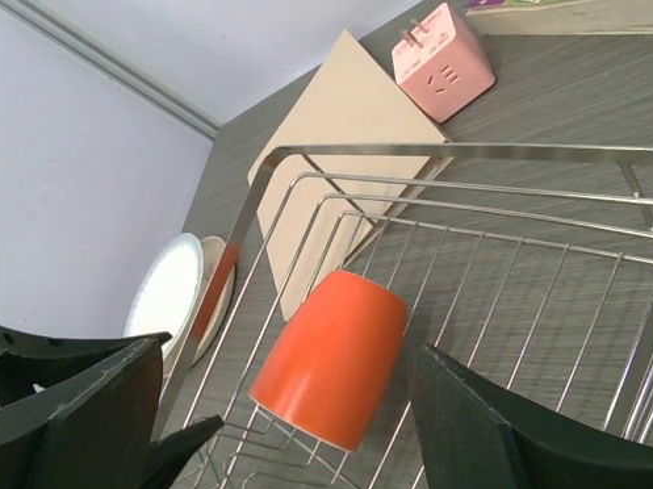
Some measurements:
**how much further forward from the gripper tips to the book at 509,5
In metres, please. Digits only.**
0.355

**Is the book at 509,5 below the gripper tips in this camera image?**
no

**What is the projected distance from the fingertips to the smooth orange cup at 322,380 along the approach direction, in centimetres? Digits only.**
7.8

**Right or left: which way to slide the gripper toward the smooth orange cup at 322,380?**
right

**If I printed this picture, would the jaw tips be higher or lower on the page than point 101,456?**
higher

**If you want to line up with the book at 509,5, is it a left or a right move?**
right

